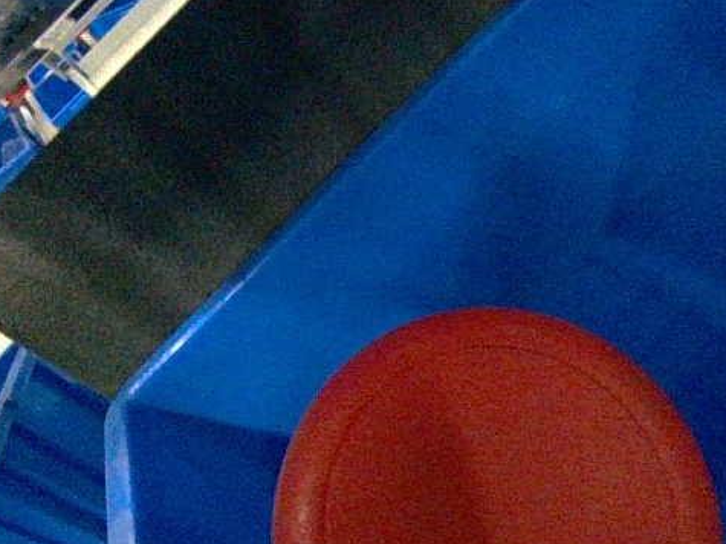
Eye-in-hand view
Tell me how far it is between the red button at (497, 482) and the spot at pixel (531, 529).
6 millimeters
Tell me if the red button at (497, 482) is beyond 27 millimeters from the camera.
1. No
2. Yes
2.
distance from the spot at pixel (630, 262) to the spot at pixel (214, 384)?
1. 260 millimeters
2. 2476 millimeters
3. 1168 millimeters
4. 551 millimeters
1.
I want to know how far the spot at pixel (311, 497) is from the camera.
1. 95 millimeters
2. 60 millimeters
2.
Which one is more distant from the lens: the spot at pixel (531, 529) or the spot at pixel (511, 202)?
1. the spot at pixel (531, 529)
2. the spot at pixel (511, 202)
2.
I need to know which is nearer the camera, the spot at pixel (459, 194) or the spot at pixel (317, 517).
1. the spot at pixel (459, 194)
2. the spot at pixel (317, 517)
2.
Which is closer to the camera if you compare the spot at pixel (630, 262) and the spot at pixel (214, 384)?
1. the spot at pixel (214, 384)
2. the spot at pixel (630, 262)
1.
